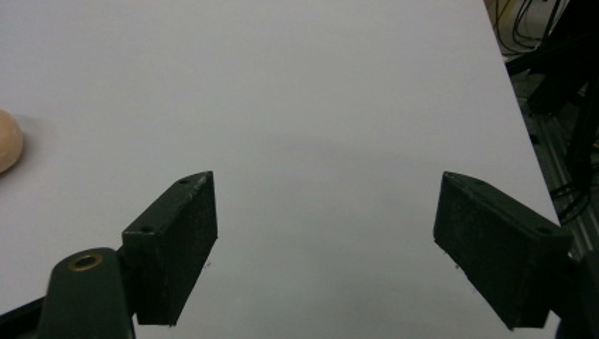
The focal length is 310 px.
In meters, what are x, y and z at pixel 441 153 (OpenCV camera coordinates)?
(0.084, -0.009, 0.181)

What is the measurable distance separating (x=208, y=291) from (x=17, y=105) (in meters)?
0.185

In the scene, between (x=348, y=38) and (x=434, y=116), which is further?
(x=348, y=38)

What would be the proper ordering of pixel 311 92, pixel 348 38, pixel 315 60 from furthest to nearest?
pixel 348 38, pixel 315 60, pixel 311 92

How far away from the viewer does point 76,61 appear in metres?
0.230

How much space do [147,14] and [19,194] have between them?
0.193m

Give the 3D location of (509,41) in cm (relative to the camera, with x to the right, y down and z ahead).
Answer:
(84.8, -51.5, 122.8)

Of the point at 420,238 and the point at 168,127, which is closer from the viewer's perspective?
the point at 420,238

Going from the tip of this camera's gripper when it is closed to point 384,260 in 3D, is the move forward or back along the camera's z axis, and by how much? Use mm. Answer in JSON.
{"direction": "forward", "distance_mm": 28}

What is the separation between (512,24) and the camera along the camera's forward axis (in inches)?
50.70

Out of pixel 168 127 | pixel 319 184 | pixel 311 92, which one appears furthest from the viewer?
pixel 311 92

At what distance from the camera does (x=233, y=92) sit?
0.211m

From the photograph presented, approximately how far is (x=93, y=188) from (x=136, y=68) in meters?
0.108

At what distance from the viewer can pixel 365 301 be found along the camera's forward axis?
0.129 meters

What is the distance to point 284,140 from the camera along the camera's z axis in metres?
0.184

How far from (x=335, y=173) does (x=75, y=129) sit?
0.160 metres

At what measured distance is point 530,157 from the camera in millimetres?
181

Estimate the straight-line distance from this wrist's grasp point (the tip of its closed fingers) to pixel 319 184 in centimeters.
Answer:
5.3

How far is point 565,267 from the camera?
6.4cm

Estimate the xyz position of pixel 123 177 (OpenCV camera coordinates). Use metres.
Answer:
(-0.095, 0.004, 0.165)

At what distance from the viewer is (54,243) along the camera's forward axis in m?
0.141

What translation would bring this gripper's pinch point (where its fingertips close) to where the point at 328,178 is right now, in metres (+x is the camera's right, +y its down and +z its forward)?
(0.007, -0.001, 0.055)

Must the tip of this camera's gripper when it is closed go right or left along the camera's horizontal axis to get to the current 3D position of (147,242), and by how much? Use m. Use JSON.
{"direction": "left", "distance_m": 0.040}

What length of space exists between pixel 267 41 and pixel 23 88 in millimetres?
176

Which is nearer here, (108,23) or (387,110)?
(387,110)

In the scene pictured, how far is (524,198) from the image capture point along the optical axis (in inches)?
6.42

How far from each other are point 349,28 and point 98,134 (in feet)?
0.692
